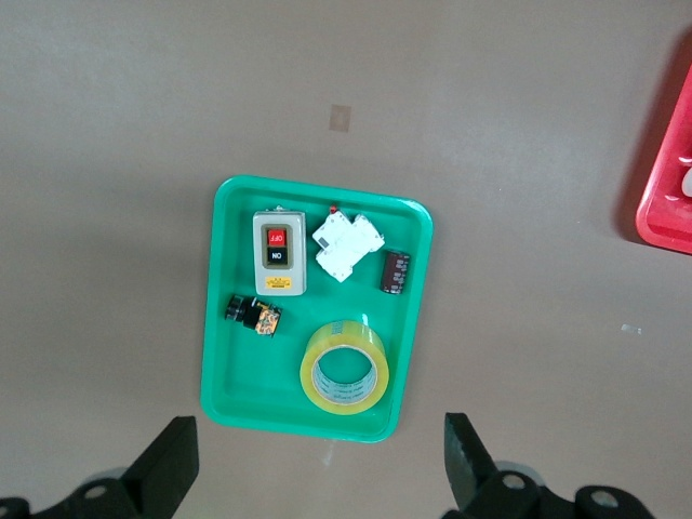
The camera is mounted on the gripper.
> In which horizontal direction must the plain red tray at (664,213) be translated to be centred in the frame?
left
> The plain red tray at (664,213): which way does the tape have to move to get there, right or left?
right
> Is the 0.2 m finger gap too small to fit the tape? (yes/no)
no
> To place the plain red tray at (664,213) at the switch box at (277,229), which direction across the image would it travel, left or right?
left
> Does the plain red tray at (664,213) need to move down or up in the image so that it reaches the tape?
down
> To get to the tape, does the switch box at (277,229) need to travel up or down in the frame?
down
